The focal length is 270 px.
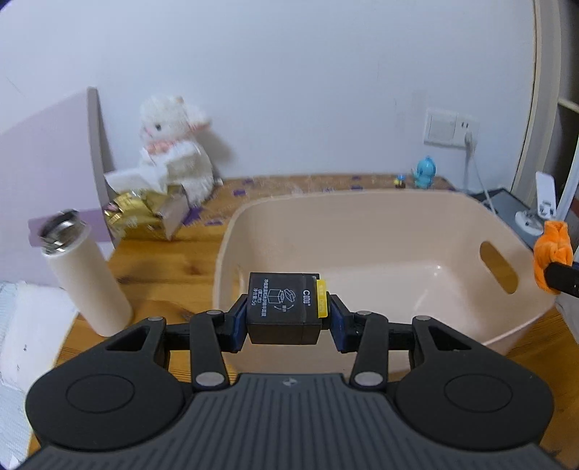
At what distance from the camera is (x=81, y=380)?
46 mm

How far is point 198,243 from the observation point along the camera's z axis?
0.417 metres

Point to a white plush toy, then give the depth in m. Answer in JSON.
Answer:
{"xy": [173, 152], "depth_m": 0.443}

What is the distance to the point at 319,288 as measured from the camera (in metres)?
0.138

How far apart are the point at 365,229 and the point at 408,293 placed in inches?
3.96

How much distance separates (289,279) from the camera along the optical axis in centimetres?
14.1

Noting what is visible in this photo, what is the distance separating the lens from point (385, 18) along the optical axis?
40.7cm

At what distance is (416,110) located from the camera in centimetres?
53.6

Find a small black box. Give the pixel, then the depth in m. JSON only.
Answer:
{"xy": [284, 307], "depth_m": 0.128}

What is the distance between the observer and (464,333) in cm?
25.6

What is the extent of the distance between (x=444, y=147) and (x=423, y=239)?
0.414 metres

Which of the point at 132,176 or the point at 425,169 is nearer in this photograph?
the point at 132,176

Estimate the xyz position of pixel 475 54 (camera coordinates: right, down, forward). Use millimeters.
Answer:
(457, -445, 434)

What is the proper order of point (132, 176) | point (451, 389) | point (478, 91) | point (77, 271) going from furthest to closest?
1. point (478, 91)
2. point (132, 176)
3. point (77, 271)
4. point (451, 389)

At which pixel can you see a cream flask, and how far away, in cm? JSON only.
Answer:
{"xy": [81, 274], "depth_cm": 21.1}

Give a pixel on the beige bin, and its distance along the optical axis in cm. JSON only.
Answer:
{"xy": [398, 224], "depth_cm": 31.4}

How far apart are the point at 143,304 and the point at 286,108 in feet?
1.516

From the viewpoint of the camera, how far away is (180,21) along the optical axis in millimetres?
390

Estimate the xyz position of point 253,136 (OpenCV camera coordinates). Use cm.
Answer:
(-8.1, -21.7, 56.5)

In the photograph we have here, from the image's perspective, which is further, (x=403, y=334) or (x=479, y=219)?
(x=479, y=219)

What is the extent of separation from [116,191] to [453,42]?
79.6cm

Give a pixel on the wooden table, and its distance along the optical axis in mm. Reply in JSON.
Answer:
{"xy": [152, 260], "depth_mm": 384}
